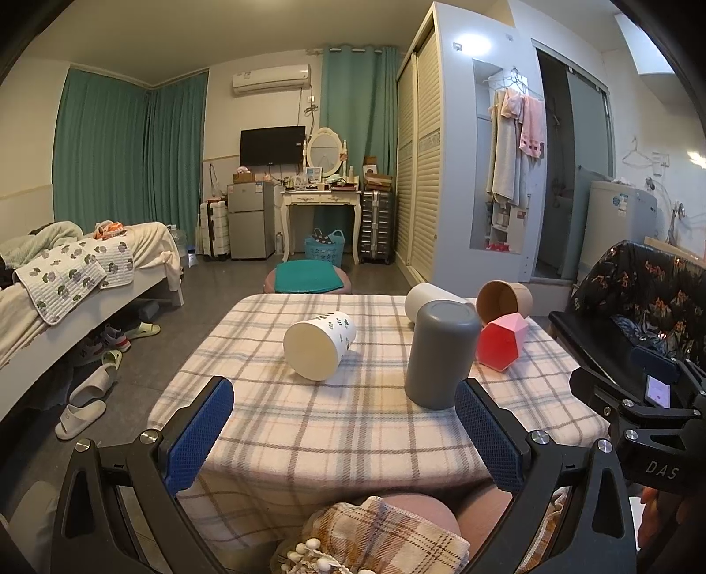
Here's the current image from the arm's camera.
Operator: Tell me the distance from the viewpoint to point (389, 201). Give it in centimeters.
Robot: Approximately 239.3 cm
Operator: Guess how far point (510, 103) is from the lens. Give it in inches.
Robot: Approximately 38.0 in
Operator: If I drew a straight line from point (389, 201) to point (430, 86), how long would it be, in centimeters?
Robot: Approximately 119.8 cm
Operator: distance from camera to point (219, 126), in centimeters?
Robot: Approximately 245.0 cm
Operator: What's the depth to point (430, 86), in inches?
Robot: Approximately 51.3 in
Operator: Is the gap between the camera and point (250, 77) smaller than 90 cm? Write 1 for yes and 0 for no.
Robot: 0
